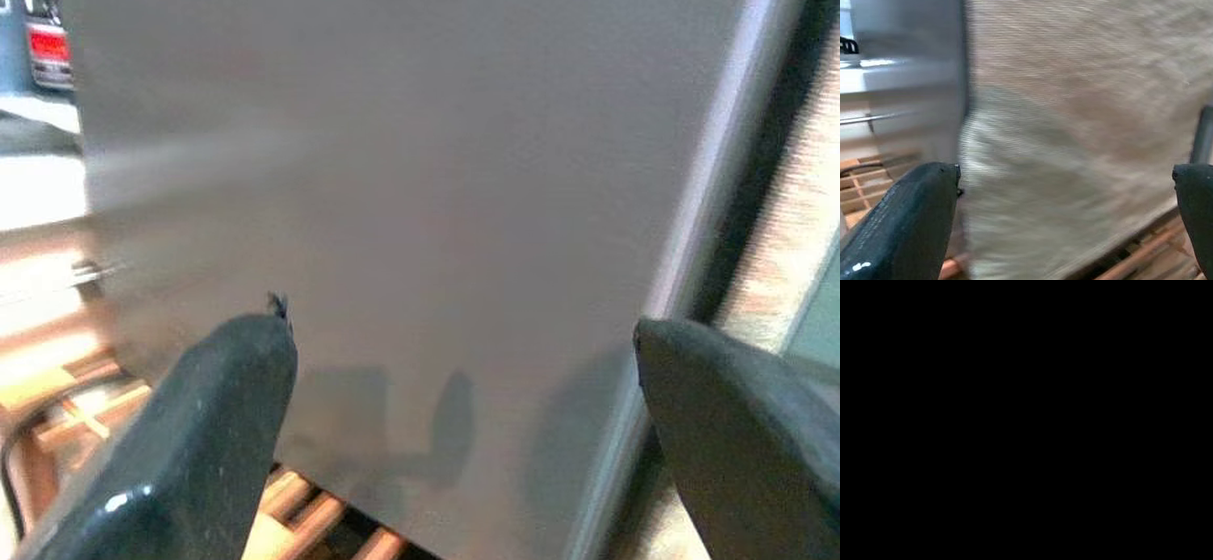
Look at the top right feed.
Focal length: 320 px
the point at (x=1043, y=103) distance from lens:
0.234 metres
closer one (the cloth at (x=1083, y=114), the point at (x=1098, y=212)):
the cloth at (x=1083, y=114)
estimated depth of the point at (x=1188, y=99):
0.356 metres
